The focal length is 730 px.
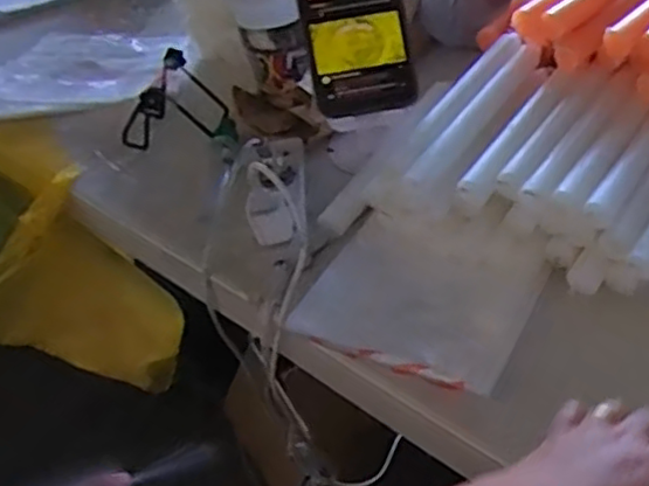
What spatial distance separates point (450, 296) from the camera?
1.688ft

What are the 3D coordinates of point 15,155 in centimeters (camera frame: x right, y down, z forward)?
(-30.6, -8.8, 86.4)

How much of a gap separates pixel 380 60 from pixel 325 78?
46 mm

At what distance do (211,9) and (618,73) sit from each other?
1.451ft

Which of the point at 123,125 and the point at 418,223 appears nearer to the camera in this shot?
the point at 418,223

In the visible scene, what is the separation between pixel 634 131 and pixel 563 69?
10.0 cm

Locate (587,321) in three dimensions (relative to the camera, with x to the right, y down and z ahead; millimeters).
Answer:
(176, 53, 459)

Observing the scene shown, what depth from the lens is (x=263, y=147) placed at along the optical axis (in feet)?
1.976

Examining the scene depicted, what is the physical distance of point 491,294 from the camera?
1.640ft

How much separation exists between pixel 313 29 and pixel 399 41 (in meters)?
0.067

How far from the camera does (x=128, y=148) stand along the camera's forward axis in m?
0.750

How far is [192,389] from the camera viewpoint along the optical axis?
4.659 ft

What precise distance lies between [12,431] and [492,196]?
1.162 m

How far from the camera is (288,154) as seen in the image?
0.657 m

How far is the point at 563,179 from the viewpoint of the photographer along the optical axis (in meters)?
0.488

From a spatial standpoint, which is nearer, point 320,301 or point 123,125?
point 320,301

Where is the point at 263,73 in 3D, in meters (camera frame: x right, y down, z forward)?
(-0.048, -0.157, 0.717)

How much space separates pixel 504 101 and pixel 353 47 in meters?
0.128

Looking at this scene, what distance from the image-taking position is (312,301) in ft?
1.761

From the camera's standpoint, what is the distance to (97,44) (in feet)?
2.917
